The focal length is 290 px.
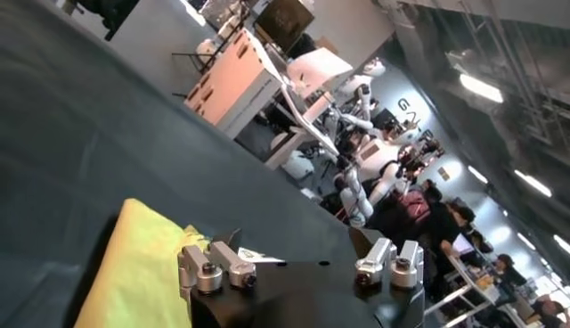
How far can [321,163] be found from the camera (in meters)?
4.251

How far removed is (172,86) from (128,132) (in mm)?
2404

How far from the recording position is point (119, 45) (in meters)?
2.362

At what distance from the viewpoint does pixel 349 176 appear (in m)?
1.910

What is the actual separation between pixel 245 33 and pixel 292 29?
1.919ft

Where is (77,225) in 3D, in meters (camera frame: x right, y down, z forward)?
(-0.198, 0.057, 0.277)

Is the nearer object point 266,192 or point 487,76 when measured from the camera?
point 266,192

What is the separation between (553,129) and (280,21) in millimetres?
5179

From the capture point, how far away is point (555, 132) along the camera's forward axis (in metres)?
4.747

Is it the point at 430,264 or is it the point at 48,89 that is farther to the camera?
the point at 430,264

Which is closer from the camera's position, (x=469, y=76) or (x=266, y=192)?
(x=266, y=192)

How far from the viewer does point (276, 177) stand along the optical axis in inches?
28.67

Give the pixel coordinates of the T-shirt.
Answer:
(143, 268)

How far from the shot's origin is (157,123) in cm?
49.4

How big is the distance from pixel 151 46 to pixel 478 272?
430.0cm

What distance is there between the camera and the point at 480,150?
5831 mm

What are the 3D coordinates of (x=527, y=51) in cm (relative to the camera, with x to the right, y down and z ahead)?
(351.1, -164.7, 420.2)

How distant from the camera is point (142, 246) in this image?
0.279 m
